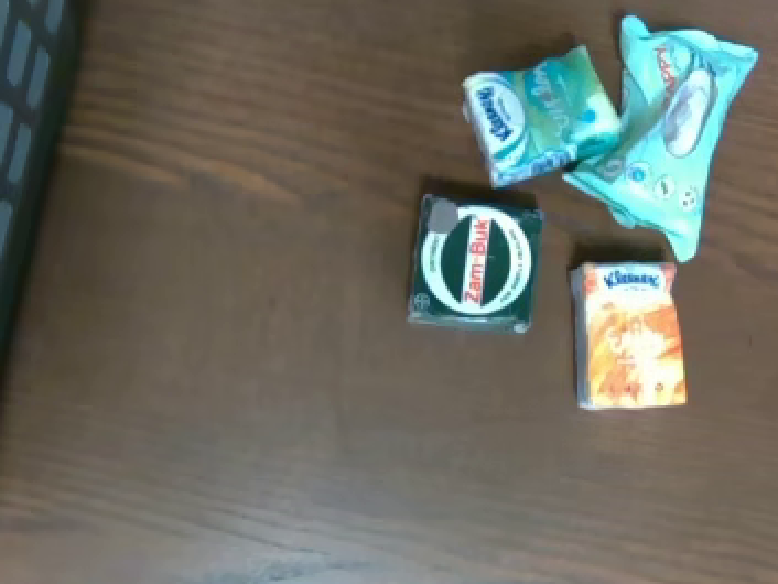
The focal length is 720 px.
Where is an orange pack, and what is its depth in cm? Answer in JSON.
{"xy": [627, 322], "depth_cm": 35.6}
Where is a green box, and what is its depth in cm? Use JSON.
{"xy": [481, 236], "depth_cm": 36.2}
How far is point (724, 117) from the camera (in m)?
0.37
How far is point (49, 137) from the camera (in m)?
0.35
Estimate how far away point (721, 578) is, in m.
0.39
